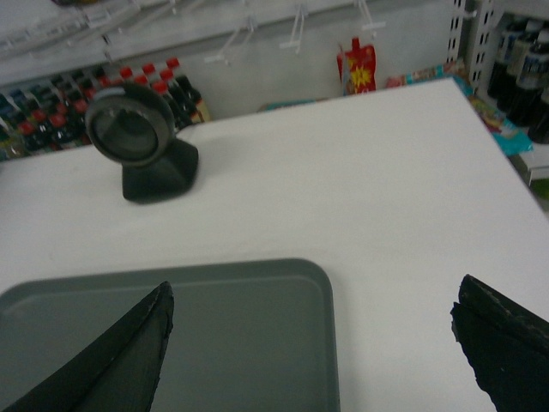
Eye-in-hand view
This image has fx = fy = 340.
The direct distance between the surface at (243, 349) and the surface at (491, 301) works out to 22 cm.
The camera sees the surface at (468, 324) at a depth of 9 cm.
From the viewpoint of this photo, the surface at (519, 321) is 8 cm away.
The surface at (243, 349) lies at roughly 28 cm from the camera.
